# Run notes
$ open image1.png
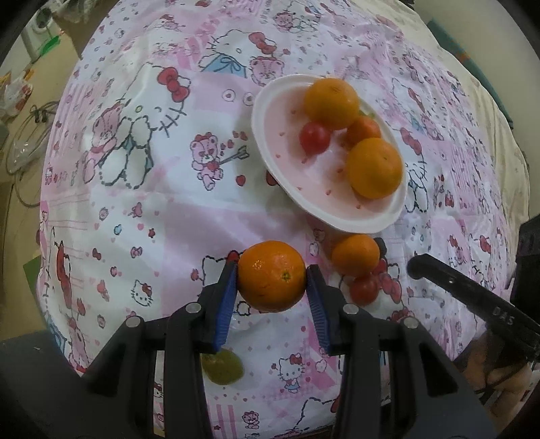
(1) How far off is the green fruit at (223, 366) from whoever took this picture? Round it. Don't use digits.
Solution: Eleven centimetres
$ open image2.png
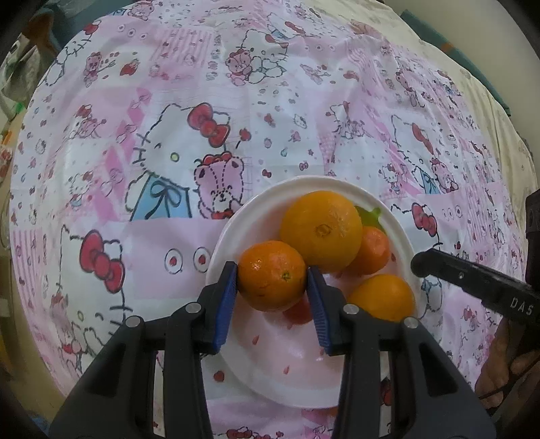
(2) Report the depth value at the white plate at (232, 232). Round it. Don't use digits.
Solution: Fourteen centimetres
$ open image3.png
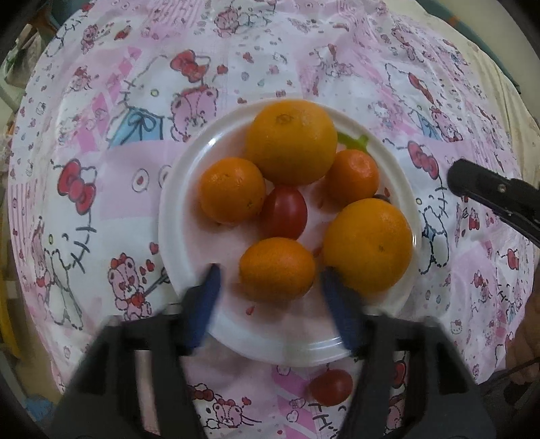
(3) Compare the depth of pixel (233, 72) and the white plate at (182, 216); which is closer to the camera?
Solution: The white plate at (182, 216)
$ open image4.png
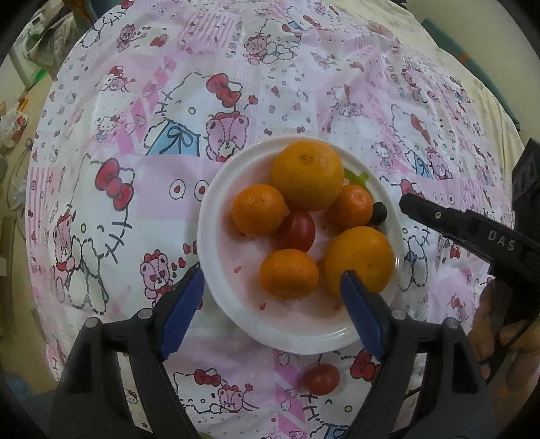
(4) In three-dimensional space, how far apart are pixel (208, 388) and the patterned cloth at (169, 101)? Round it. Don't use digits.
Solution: Twenty-nine centimetres
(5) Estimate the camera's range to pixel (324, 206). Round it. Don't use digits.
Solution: Seventeen centimetres
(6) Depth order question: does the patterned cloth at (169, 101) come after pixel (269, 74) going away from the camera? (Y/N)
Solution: N
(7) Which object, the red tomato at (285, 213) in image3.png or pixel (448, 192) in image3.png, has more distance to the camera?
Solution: Pixel (448, 192) in image3.png
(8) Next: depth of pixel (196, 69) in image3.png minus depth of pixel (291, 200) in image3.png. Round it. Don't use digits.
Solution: Three centimetres
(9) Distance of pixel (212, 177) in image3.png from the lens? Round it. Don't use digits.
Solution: Twelve centimetres
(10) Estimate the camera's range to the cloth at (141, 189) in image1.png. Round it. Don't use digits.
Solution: Fourteen centimetres
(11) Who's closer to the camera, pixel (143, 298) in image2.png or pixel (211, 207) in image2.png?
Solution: Pixel (143, 298) in image2.png
